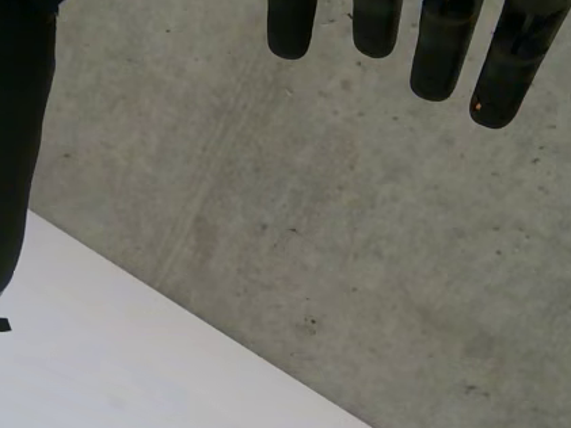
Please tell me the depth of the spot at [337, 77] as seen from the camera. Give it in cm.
65.4
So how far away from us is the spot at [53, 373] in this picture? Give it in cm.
44.9
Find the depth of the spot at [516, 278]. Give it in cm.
60.7
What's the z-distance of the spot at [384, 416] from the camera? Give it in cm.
65.1
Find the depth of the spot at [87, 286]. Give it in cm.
63.5
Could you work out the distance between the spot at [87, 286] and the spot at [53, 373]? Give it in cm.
19.7
